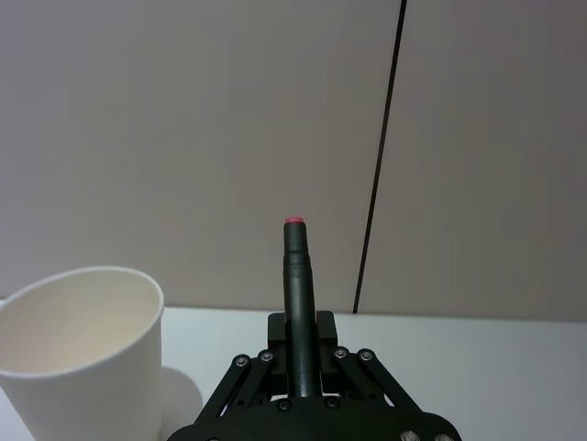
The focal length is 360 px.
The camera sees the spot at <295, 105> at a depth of 0.287 metres.
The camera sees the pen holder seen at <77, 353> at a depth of 0.231 metres.
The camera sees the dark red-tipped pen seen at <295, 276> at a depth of 0.172 metres.
